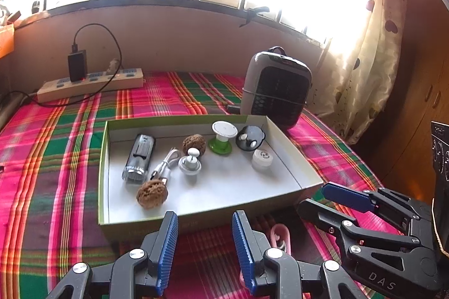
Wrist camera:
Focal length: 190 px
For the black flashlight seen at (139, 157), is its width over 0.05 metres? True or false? False.
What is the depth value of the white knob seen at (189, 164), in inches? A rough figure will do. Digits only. 8
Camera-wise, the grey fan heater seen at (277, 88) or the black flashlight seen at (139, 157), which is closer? black flashlight
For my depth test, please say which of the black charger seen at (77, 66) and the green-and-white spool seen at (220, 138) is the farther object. black charger
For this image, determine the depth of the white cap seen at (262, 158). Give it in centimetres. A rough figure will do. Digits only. 24
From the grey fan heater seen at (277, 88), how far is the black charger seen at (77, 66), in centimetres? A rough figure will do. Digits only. 40
